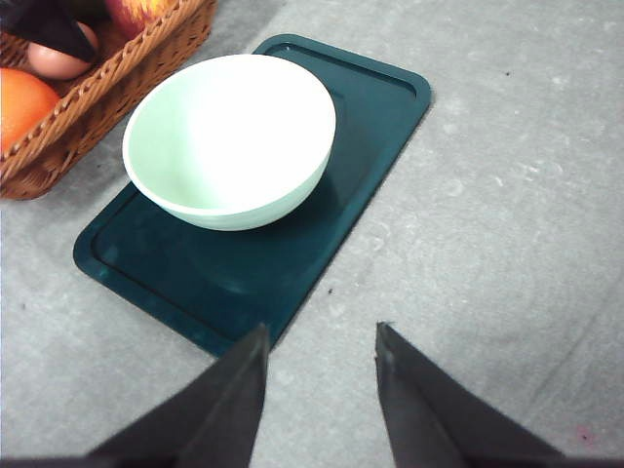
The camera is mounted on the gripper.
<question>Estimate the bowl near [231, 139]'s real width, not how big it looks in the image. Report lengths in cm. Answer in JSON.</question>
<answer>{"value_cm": 12.7}</answer>
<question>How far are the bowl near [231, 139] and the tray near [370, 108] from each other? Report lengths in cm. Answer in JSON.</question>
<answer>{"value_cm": 11.4}</answer>
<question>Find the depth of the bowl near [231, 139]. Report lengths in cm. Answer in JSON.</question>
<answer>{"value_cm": 32.9}</answer>
